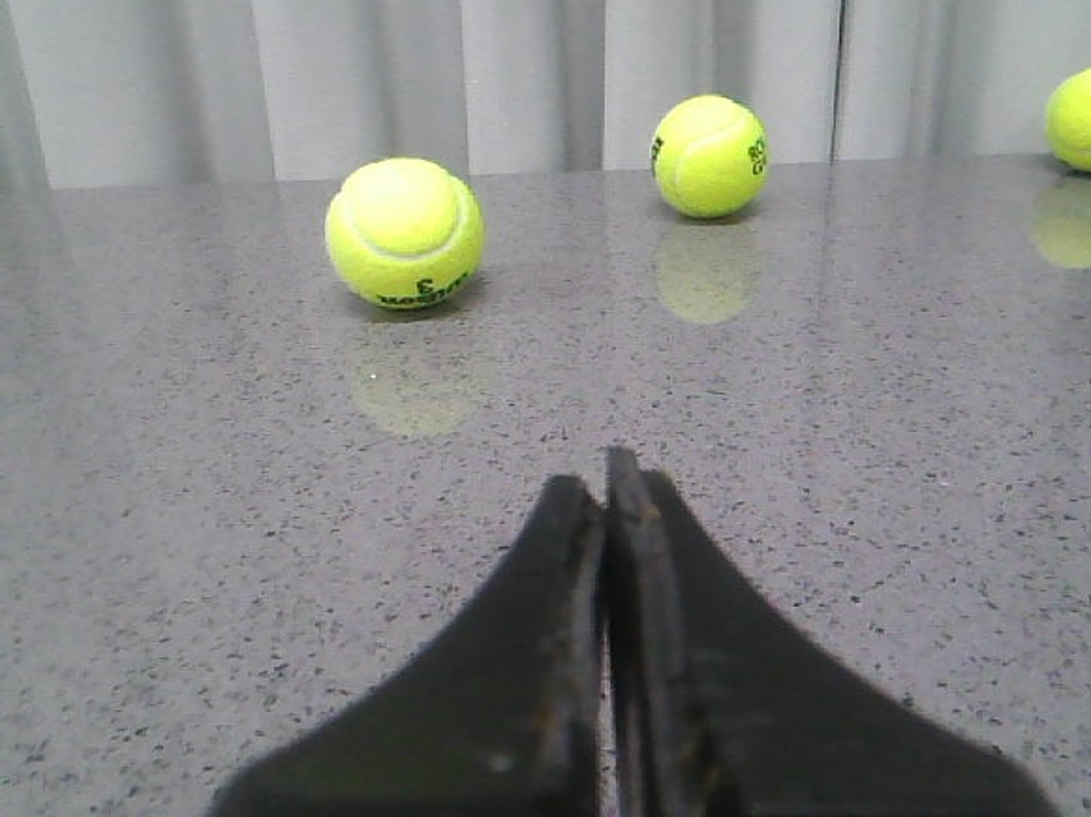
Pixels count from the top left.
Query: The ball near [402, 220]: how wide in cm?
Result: 6.3
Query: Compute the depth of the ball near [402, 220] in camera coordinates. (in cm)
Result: 36.5
